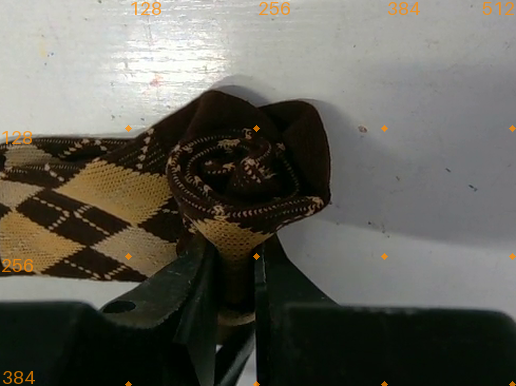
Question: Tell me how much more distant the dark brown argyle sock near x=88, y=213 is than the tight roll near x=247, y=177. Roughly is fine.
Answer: Approx. 6 centimetres.

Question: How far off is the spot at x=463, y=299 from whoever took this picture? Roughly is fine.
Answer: Approx. 16 centimetres.

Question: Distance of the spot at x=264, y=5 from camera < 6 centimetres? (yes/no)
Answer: No.

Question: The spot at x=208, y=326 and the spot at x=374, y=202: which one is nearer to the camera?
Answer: The spot at x=208, y=326.

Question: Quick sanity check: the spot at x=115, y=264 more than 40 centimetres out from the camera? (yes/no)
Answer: No.

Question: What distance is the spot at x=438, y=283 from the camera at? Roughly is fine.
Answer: Approx. 16 centimetres.

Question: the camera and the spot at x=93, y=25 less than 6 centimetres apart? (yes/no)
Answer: No.

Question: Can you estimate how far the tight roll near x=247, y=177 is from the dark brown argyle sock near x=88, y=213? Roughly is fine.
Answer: Approx. 9 centimetres.

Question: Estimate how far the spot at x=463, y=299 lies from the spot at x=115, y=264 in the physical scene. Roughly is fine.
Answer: Approx. 15 centimetres.

